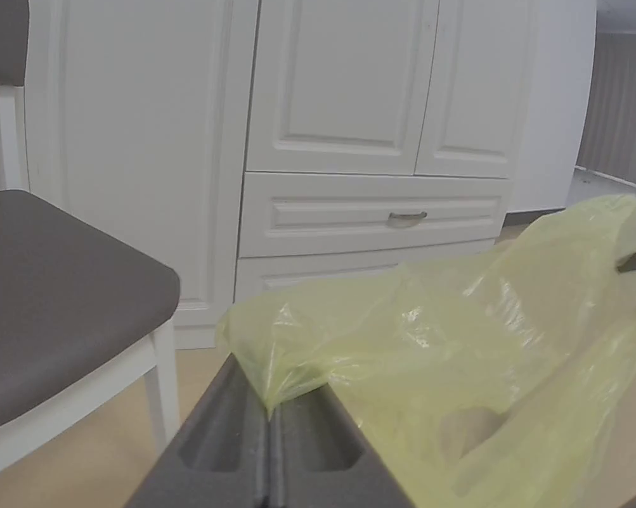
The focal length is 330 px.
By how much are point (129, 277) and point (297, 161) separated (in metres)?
0.433

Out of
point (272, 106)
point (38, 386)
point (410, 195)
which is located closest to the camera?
point (38, 386)

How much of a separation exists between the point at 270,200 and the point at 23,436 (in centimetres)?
53.6

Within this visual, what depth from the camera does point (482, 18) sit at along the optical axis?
2.052 ft

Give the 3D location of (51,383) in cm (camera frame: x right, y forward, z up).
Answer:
(-15.6, 16.0, -8.9)

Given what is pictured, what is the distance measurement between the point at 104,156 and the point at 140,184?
0.267 feet

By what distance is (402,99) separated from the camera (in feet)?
2.111

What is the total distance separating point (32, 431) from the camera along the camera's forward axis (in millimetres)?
171

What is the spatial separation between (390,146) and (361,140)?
0.076 metres

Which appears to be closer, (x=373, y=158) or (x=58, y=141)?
(x=58, y=141)

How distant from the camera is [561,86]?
5.398ft

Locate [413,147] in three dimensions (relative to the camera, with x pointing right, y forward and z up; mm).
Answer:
(219, 710, 231)

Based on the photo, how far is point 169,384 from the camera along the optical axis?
32.2 cm

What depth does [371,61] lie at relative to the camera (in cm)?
57.5

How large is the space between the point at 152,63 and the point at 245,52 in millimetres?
162

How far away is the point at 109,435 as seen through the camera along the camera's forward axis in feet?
1.674

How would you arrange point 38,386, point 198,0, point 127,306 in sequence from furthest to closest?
point 198,0 > point 127,306 > point 38,386

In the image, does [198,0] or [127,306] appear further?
[198,0]

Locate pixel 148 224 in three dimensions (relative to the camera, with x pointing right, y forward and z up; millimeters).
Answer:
(-315, 562, 46)

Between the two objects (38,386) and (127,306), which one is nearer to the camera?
(38,386)

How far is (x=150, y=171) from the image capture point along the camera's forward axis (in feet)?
1.691

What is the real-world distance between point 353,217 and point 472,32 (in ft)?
1.723

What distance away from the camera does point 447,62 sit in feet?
2.110
